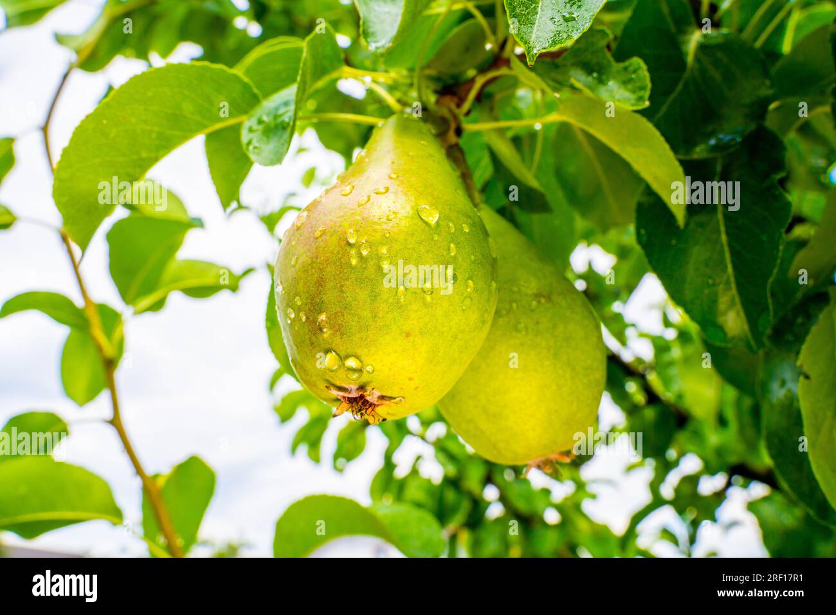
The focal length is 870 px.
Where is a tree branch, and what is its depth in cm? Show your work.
Position in the image: (112, 365)
Edge pixels: (65, 74), (175, 556)
Size in pixels = sqrt((175 - 65)**2 + (556 - 74)**2) = 494 px
Actual size ~ 22.7 cm
Depth = focal length * actual size / size in pixels = 870 * 22.7 / 494 = 40.0 cm
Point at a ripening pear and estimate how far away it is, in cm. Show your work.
Position in the image: (388, 280)
Edge pixels: (363, 415), (413, 119)
Size in pixels = sqrt((413 - 363)**2 + (415 - 119)**2) = 300 px
Actual size ~ 8.4 cm
Depth = focal length * actual size / size in pixels = 870 * 8.4 / 300 = 24.4 cm
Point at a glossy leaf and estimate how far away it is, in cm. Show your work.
Position in the image: (723, 244)
Edge pixels: (707, 338), (750, 136)
Size in pixels = sqrt((750 - 707)**2 + (338 - 136)**2) = 207 px
Actual size ~ 7.7 cm
Depth = focal length * actual size / size in pixels = 870 * 7.7 / 207 = 32.4 cm
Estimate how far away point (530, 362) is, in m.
0.287
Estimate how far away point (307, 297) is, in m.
0.240
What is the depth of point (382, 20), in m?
0.280
